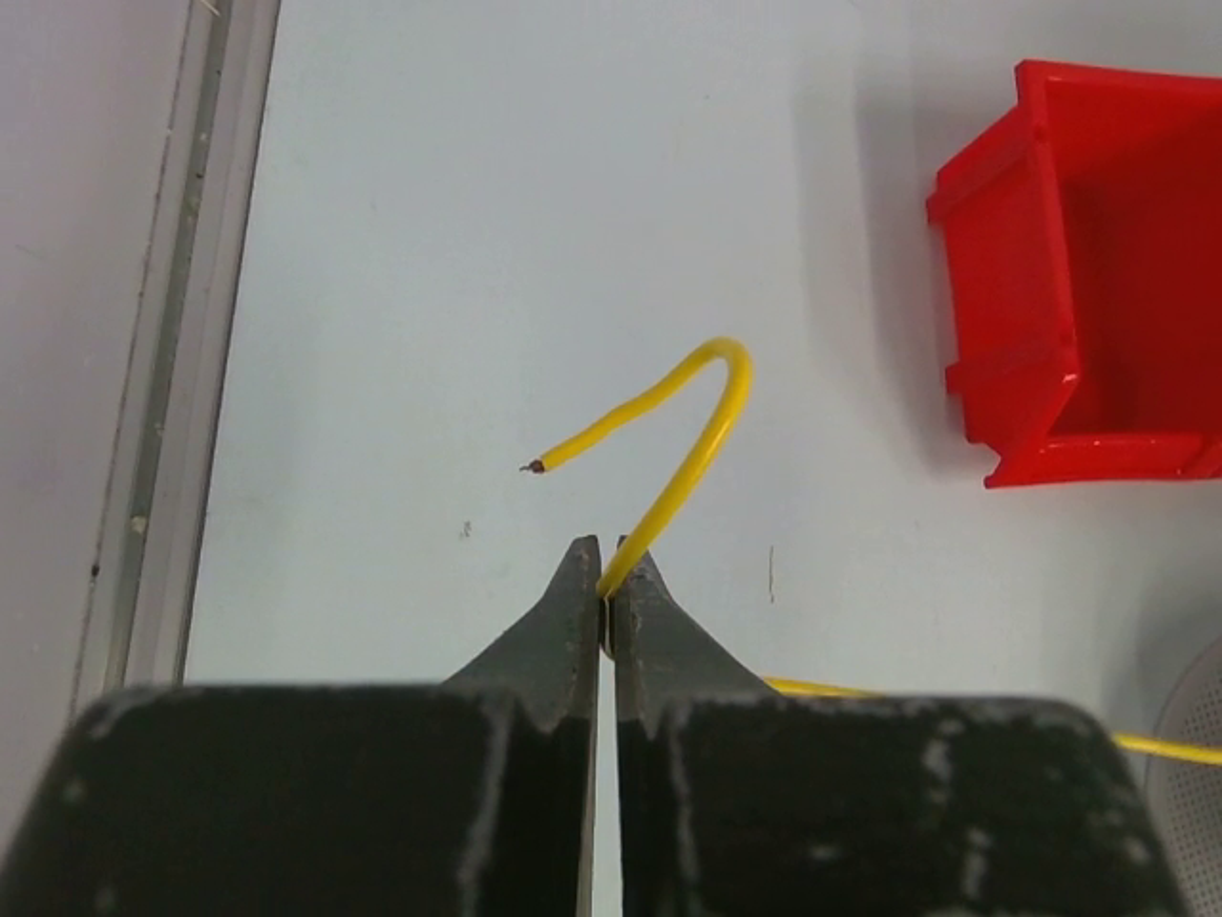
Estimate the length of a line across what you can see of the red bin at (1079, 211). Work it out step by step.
Actual size ~ 18.1 cm
Edge pixels: (1074, 65), (1074, 480)
Apparent size = 480 - 65 = 415 px
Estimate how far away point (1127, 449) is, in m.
0.338
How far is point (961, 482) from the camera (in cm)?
36.7
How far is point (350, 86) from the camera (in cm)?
33.3
